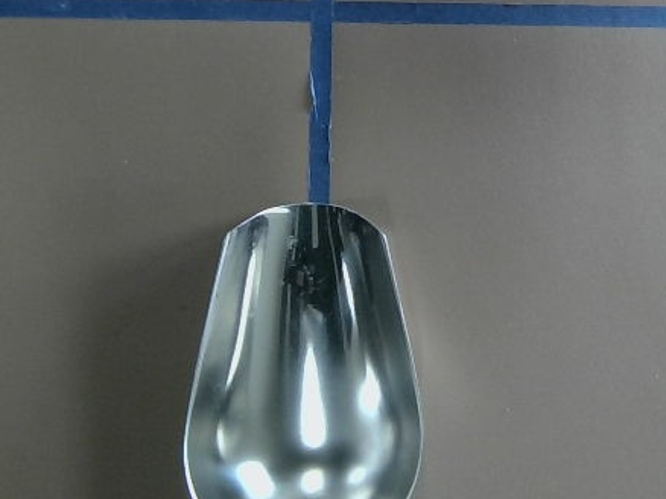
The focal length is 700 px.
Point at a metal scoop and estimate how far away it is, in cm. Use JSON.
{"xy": [303, 438], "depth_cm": 30.4}
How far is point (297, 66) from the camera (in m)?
0.327
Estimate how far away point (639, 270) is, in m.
0.333
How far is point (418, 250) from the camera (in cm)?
33.1
